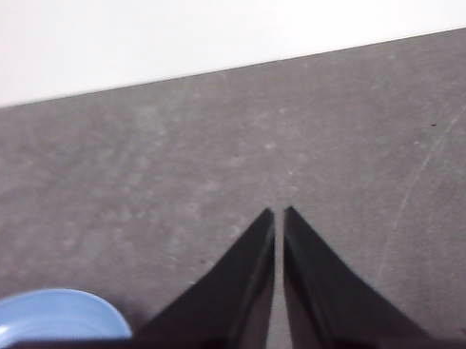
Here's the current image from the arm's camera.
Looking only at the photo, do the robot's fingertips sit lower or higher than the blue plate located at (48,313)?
Higher
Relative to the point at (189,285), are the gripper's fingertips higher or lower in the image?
Higher
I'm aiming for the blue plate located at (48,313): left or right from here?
Left
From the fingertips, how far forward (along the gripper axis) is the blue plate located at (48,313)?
Approx. 14.6 centimeters
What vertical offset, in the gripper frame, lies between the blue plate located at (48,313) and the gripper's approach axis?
Down: 18.2 centimeters
